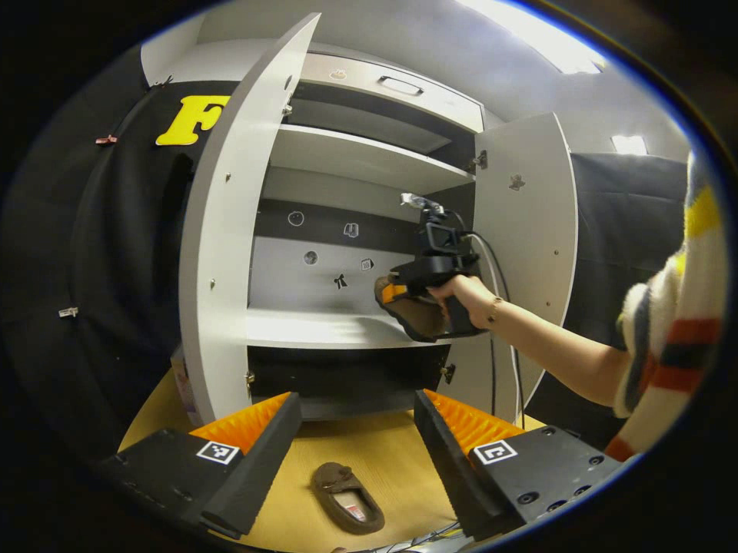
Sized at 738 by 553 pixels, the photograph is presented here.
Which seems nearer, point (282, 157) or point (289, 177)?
point (282, 157)

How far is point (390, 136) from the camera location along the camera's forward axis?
26.03 inches

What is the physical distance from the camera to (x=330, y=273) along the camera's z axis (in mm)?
711

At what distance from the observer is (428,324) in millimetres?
463

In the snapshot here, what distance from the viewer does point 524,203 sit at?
0.396 metres

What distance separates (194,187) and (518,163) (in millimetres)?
556

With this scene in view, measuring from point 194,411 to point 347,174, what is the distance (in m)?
0.823

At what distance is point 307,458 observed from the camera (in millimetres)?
390

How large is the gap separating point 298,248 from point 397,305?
1.171 feet

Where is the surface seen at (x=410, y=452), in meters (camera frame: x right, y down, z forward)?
(0.110, 0.490, 0.452)

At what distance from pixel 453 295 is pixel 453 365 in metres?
0.273

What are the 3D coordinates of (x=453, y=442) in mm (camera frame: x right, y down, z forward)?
(39, 84, 81)

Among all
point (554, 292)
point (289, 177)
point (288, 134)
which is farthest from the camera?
point (289, 177)

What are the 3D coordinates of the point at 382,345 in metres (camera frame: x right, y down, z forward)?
(0.028, 0.158, 0.479)

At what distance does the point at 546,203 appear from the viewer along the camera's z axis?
0.345 metres

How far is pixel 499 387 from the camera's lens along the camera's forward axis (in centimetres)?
39.4

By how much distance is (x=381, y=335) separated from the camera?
1.711ft

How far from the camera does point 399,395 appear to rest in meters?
0.562

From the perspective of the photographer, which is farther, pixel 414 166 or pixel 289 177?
pixel 289 177

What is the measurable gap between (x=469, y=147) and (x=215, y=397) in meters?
0.773

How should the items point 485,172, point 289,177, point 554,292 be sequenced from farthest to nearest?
point 289,177
point 485,172
point 554,292

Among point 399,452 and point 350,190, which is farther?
point 350,190

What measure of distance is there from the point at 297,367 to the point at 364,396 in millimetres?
221
